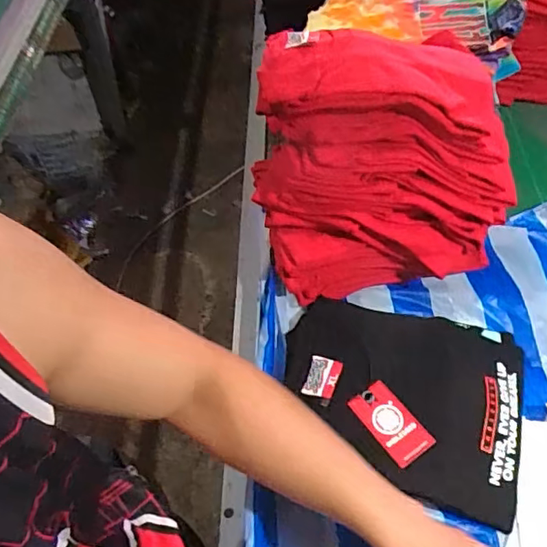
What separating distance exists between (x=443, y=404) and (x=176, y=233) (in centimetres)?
157.1

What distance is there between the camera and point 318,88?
595 mm

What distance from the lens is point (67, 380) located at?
0.316 m

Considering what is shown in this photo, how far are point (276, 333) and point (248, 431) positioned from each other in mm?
288

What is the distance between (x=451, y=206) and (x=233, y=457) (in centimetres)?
40.1

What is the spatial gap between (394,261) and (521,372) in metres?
0.205

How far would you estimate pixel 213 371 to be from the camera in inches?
17.11

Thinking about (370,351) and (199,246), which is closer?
(370,351)

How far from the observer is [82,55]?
202.2cm

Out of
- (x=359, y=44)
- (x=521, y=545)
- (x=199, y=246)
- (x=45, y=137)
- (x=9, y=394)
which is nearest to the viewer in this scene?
(x=9, y=394)

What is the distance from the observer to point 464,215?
668 millimetres

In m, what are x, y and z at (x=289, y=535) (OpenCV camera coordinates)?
(0.017, 0.273, 0.563)

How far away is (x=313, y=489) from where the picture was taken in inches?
17.38

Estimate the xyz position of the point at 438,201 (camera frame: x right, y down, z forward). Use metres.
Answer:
(0.201, -0.088, 0.655)

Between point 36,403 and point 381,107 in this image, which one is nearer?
point 36,403

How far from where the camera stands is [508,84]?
100.8cm

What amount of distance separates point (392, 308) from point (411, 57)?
320 millimetres

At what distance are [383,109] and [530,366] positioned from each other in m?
0.379

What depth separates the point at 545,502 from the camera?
1.881 feet

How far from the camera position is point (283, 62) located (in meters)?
0.632

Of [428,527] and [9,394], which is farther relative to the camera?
[428,527]

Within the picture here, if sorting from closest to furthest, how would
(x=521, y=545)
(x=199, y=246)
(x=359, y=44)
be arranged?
(x=521, y=545), (x=359, y=44), (x=199, y=246)

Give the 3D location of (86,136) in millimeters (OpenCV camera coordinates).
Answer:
(-771, -568, 2240)
